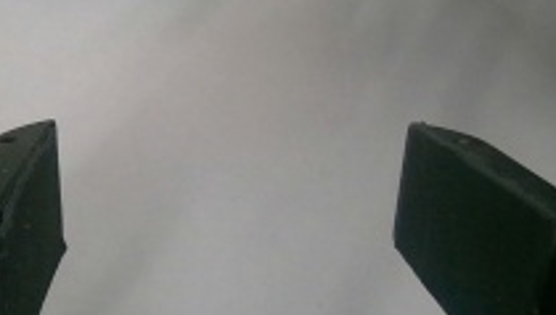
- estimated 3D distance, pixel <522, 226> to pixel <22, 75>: 0.153 m
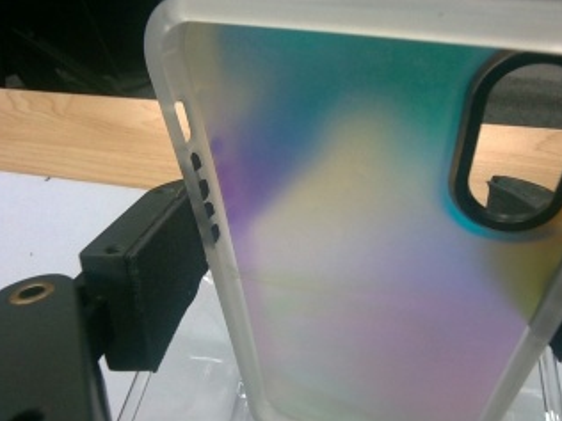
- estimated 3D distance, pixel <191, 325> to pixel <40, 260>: 0.100 m
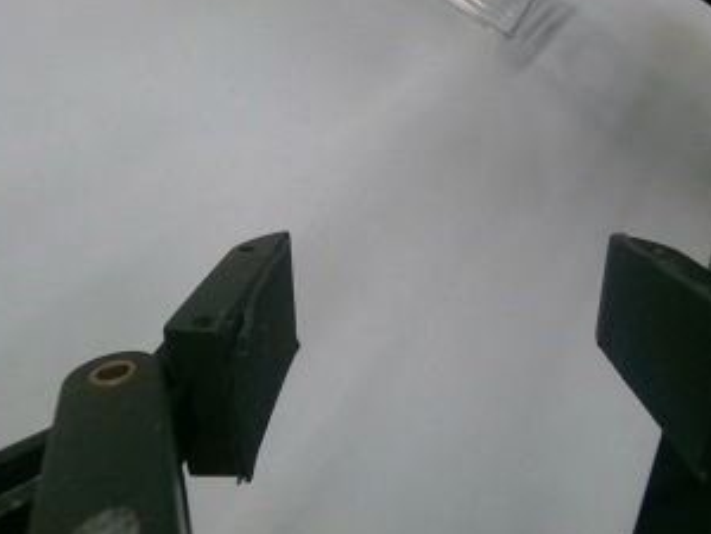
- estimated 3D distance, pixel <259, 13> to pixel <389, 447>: 0.231 m
